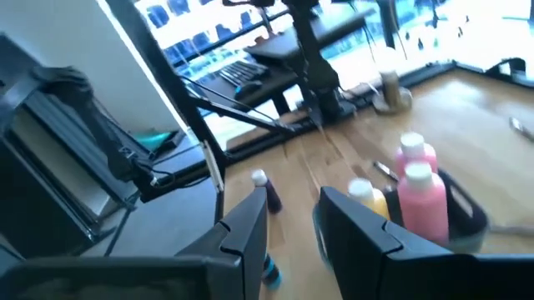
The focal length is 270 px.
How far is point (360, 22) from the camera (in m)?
1.121
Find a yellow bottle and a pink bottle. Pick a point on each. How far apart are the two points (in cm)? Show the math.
Yellow bottle: pixel (364, 194), depth ≈ 30.3 cm
Pink bottle: pixel (421, 187), depth ≈ 29.3 cm
Difference in the image plane ≈ 6.1 cm
Depth difference = 30.3 - 29.3 = 1.0 cm
Distance = √(difference in the image plane² + depth difference²) = √(6.1² + 1.0²) = 6.2 cm
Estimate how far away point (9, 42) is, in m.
2.440
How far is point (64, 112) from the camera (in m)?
2.478
